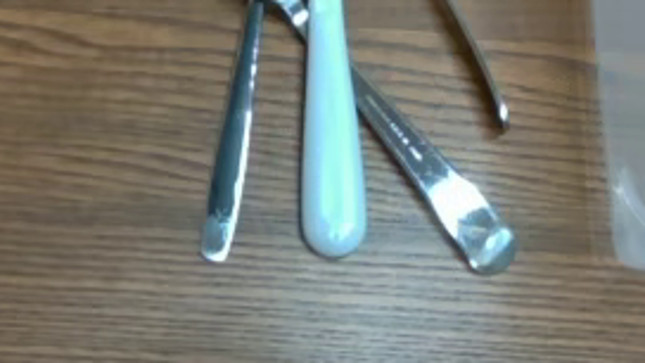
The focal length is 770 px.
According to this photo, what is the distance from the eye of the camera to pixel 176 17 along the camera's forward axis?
28.6 cm

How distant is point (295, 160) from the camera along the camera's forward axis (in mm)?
275

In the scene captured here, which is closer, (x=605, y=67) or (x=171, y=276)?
(x=171, y=276)

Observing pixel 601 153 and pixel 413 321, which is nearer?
pixel 413 321

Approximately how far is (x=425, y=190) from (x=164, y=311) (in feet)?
0.32

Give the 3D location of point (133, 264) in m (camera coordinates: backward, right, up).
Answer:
(-0.259, -0.063, -0.027)

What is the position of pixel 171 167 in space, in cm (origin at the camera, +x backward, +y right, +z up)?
(-27.0, -5.3, 0.5)

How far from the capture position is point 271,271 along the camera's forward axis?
263 mm

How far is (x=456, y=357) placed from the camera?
0.26 meters

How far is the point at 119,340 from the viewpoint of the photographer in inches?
9.93

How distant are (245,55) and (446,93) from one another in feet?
0.25

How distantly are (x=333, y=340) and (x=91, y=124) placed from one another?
112 millimetres

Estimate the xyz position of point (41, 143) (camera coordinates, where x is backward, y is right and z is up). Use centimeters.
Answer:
(-26.8, -9.8, 1.3)

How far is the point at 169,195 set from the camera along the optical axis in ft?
0.88

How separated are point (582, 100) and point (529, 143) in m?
0.03

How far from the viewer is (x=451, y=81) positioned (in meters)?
0.29

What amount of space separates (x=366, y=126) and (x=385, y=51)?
0.03 m

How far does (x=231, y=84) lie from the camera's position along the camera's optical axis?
0.28m

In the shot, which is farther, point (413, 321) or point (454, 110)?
point (454, 110)

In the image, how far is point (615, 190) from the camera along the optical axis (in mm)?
284

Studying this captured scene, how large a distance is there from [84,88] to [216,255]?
7.8cm
